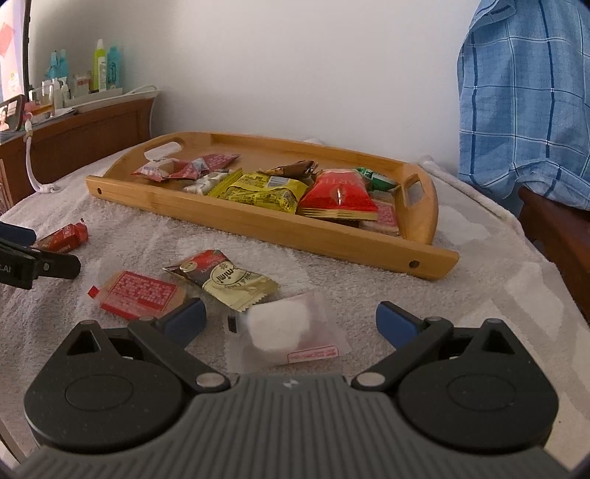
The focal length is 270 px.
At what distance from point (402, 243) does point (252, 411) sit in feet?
0.526

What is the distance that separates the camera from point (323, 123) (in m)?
0.631

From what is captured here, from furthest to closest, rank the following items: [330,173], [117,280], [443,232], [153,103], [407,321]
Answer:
1. [153,103]
2. [443,232]
3. [330,173]
4. [117,280]
5. [407,321]

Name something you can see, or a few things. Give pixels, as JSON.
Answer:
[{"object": "clear-wrapped white cake", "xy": [284, 329]}]

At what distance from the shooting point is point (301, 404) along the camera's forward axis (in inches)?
1.91

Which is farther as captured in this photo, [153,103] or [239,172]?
[153,103]

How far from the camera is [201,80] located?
25.31 inches

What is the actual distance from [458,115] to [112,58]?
98.7cm

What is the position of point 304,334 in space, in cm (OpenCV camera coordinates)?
(0.6, 5.0, 13.2)

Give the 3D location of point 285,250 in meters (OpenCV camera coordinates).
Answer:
(-0.005, 0.012, 0.208)

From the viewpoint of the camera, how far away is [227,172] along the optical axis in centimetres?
28.5

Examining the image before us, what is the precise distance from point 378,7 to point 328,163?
17.50 inches

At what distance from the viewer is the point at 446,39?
1.403ft

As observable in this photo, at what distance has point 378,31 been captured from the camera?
0.477 meters

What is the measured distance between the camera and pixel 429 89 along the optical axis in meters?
0.510

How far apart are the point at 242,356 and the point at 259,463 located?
0.105 meters

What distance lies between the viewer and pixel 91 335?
2.68 inches
